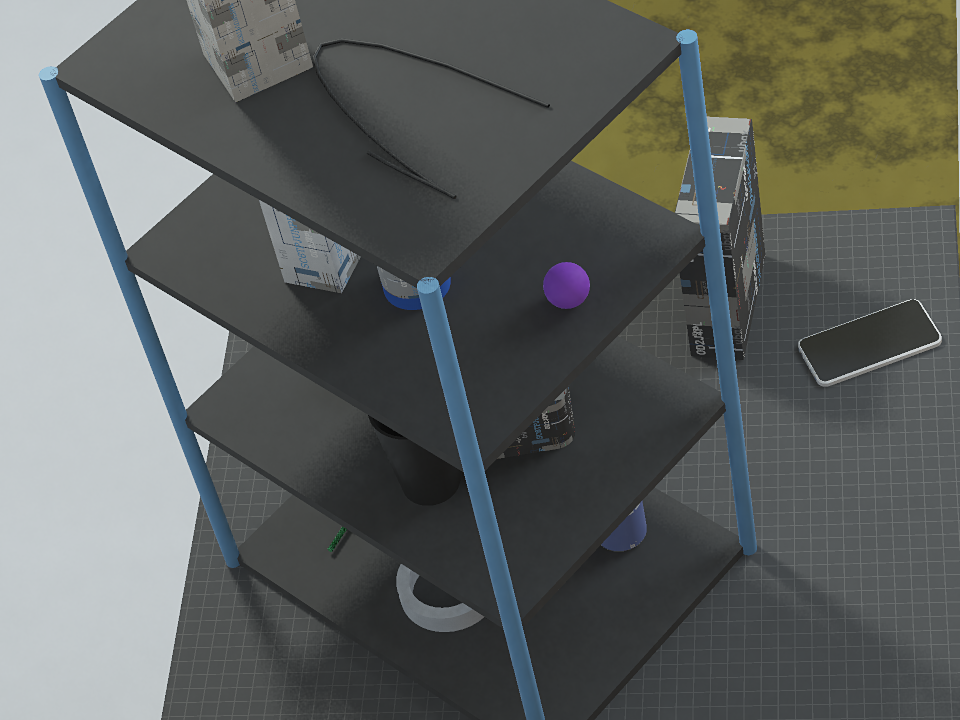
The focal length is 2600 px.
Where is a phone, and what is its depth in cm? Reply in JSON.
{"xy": [869, 342], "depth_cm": 275.3}
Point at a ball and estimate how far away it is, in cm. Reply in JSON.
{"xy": [566, 285], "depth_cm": 219.6}
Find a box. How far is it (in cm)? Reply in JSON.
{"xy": [734, 233], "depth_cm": 265.2}
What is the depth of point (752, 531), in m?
2.584
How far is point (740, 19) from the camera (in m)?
2.904
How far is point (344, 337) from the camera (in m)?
2.242
